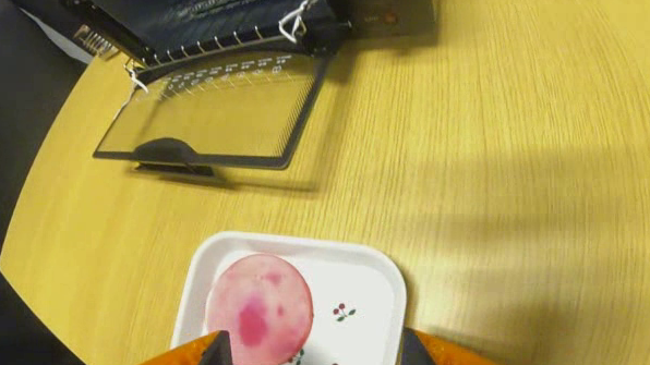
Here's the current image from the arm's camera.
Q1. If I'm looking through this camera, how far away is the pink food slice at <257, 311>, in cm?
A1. 21.6 cm from the camera.

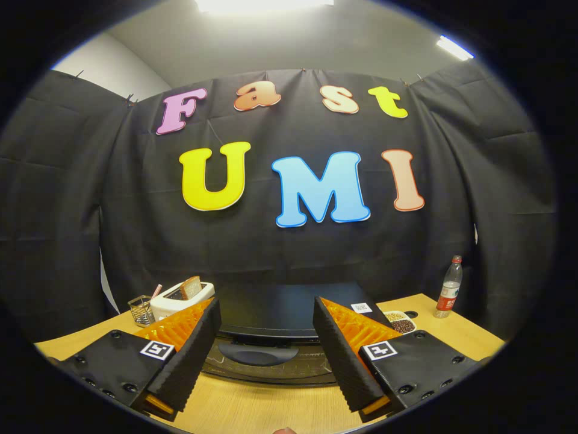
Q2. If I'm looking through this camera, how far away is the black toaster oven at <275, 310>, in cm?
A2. 30.8 cm from the camera.

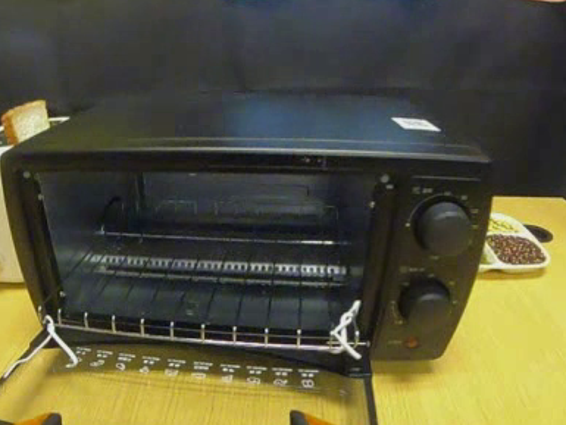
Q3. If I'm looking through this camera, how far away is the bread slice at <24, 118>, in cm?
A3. 51.0 cm from the camera.

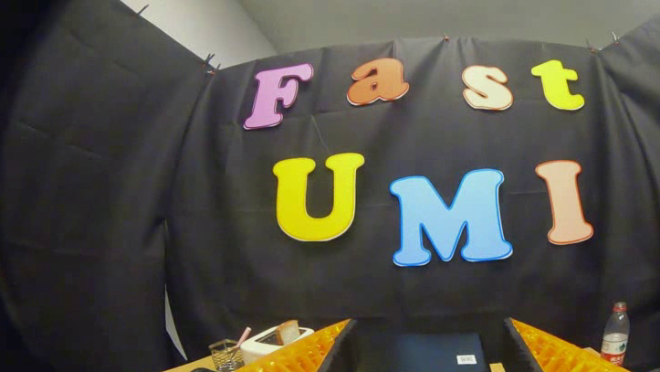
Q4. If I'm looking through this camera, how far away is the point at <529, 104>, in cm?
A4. 87.9 cm from the camera.

